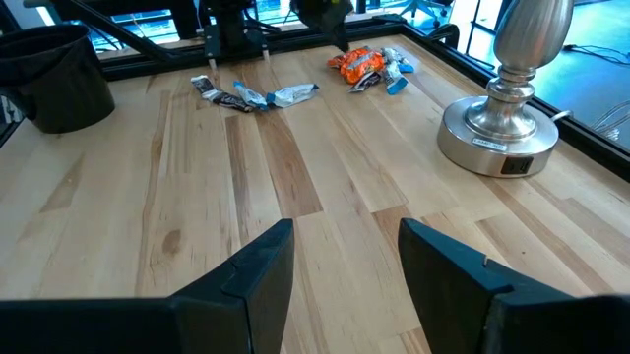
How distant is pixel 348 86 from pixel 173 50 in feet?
1.273

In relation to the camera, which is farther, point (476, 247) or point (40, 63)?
point (40, 63)

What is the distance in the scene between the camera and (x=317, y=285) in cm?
27.0

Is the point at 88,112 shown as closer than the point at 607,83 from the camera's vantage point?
Yes

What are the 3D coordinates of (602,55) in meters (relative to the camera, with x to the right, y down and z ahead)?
(2.230, -0.962, 2.501)

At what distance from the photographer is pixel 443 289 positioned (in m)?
0.075

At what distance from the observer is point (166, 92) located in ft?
1.822

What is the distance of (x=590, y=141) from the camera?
36.9cm

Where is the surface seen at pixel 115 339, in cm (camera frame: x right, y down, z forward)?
(-2.3, 1.9, 3.6)

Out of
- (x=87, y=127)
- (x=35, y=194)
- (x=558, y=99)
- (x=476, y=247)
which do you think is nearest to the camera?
(x=476, y=247)

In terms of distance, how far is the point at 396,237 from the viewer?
0.303 m

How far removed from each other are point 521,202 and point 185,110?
476mm

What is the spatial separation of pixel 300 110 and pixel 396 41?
33.2cm

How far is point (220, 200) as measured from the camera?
35.2 centimetres

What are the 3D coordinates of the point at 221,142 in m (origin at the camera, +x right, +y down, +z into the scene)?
(-0.135, -0.048, 0.434)

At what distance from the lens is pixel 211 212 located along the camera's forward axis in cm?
33.8

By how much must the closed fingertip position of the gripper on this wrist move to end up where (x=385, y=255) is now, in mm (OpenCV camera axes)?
(48, 52, 179)

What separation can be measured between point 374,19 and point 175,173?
23.04 inches

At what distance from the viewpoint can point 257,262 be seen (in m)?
0.072

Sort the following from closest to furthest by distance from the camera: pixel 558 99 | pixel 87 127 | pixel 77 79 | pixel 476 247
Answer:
pixel 476 247 → pixel 77 79 → pixel 87 127 → pixel 558 99

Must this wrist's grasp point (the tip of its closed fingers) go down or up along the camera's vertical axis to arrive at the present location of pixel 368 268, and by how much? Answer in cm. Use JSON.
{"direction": "down", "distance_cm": 6.2}

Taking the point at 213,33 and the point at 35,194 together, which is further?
the point at 213,33

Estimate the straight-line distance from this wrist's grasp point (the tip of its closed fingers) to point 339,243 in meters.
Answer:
0.197

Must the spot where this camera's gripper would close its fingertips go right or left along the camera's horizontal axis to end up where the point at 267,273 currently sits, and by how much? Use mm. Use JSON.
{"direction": "left", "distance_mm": 22}

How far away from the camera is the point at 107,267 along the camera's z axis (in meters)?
0.292

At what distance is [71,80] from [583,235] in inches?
25.27

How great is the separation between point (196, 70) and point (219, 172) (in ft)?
1.096
